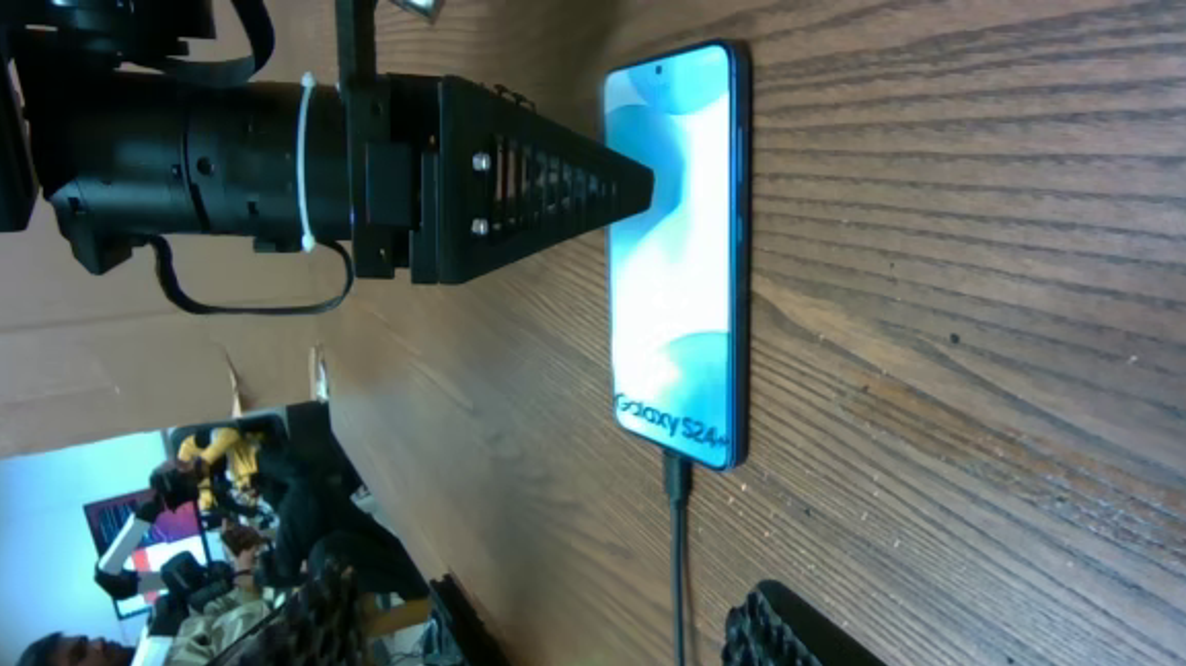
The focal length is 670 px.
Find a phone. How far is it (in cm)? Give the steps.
Pixel: (675, 95)
Edges: (676, 52), (676, 449)
Size in the image = 449 − 52 = 397 px
Physical size ≈ 15.5 cm
Distance = focal length × physical size / size in the image = 670 × 15.5 / 397 = 26.2 cm
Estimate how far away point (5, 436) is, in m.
0.720
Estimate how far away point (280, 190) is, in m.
0.225
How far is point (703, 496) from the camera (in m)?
0.290
